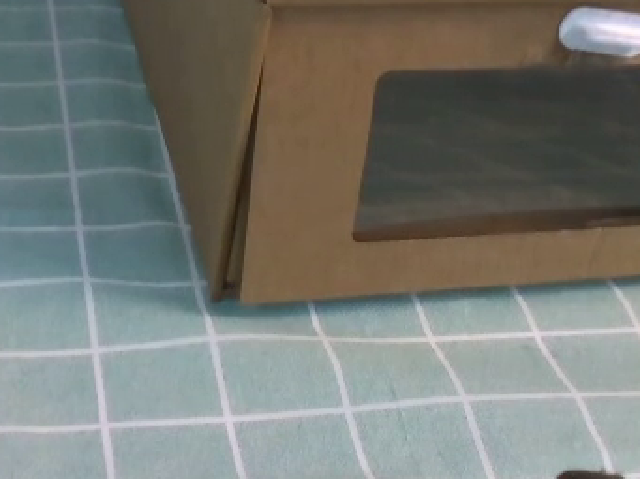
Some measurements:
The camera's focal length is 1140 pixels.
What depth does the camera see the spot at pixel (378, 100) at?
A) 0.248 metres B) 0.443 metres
B
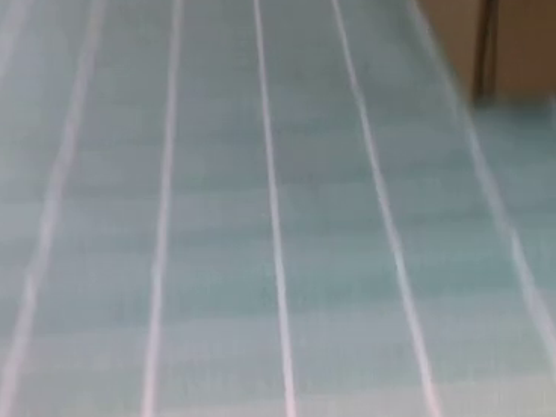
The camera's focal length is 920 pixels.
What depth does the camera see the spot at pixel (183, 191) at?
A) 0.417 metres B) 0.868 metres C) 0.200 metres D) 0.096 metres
A
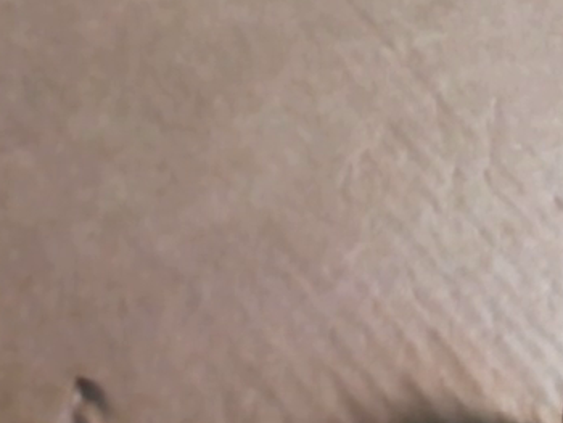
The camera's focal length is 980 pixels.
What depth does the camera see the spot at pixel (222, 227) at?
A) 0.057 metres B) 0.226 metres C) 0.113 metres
C
